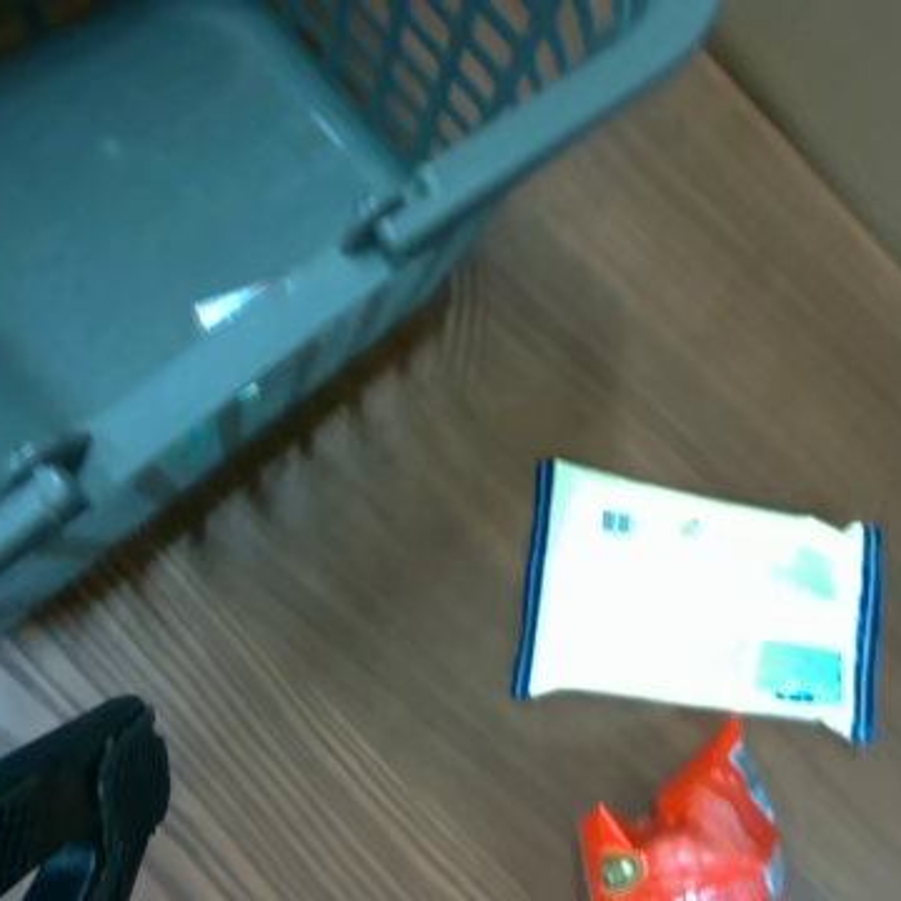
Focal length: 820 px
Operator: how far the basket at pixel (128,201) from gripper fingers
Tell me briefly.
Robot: About 43.9 cm from the basket.
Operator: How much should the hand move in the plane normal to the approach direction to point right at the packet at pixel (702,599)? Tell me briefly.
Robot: You'd move 7.7 cm right and 22.1 cm down.
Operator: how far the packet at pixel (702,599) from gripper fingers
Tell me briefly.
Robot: About 40.4 cm from the packet at pixel (702,599).
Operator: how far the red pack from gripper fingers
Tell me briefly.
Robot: About 37.5 cm from the red pack.
